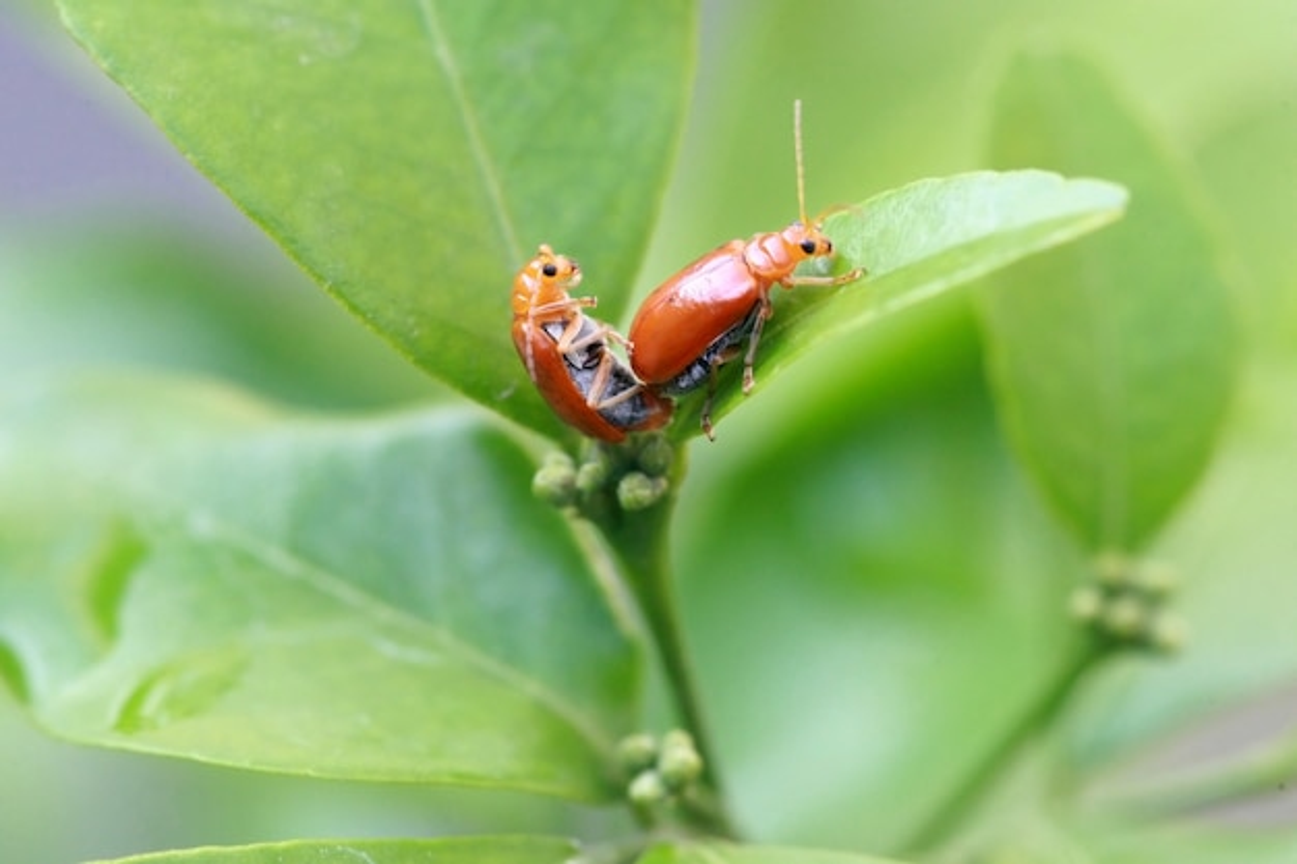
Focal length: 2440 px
[INFO] the green bud cluster seen at (608, 475) ↔ the beetle pair seen at (659, 326) distance: 6 mm.
[INFO] estimated depth of the beetle pair: 81 mm.
[INFO] the green bud cluster seen at (608, 475) camera distance: 78 mm.
